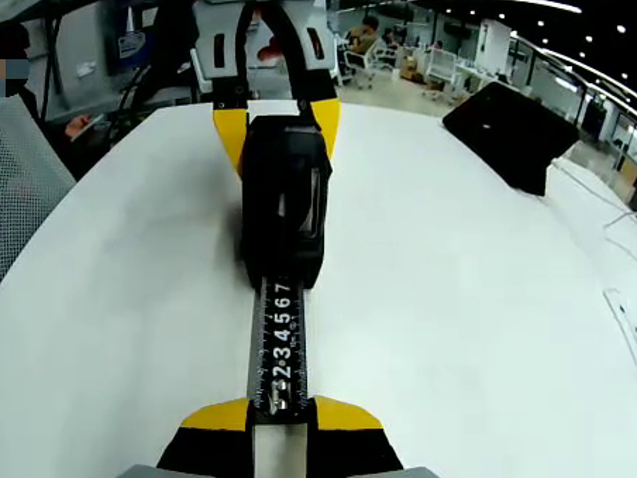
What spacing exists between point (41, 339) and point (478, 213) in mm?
384

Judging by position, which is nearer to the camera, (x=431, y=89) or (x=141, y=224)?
(x=141, y=224)

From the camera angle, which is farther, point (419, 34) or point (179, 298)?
point (419, 34)

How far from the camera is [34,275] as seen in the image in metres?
0.154

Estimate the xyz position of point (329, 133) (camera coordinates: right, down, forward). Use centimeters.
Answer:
(0.8, -7.0, 19.1)

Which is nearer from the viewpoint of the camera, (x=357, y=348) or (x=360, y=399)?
(x=360, y=399)

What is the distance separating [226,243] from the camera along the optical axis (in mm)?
207

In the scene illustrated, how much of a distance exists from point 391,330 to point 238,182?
192 millimetres

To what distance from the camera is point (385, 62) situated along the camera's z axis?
4497 mm

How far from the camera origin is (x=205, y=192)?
256mm

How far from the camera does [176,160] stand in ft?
1.000

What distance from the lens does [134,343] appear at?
0.447 feet

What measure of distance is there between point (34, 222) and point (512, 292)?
1.486 feet

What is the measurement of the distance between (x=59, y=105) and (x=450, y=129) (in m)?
1.594

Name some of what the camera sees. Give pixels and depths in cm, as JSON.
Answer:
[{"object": "blade", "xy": [281, 351], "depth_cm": 13.4}]

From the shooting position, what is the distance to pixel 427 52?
392.5 cm

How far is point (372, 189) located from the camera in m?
0.284

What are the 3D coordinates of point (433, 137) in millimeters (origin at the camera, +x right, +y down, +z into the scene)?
(189, -164, 440)
